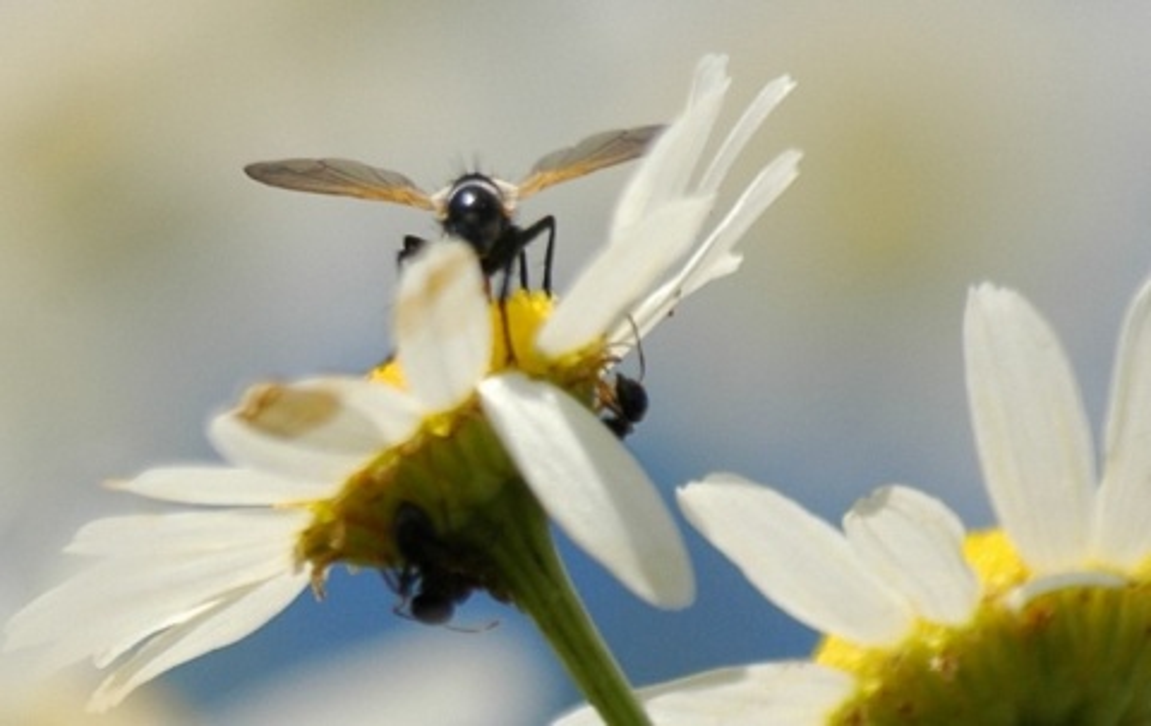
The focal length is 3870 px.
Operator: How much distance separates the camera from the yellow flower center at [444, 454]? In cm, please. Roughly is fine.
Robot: 13cm.
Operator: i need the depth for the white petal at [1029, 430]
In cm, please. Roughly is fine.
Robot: 12cm.
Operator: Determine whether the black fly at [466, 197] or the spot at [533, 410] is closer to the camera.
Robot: The spot at [533, 410].
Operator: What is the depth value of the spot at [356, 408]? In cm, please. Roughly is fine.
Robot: 13cm.
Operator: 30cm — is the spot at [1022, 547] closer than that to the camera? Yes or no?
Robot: Yes.
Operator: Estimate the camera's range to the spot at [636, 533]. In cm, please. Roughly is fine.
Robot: 12cm.
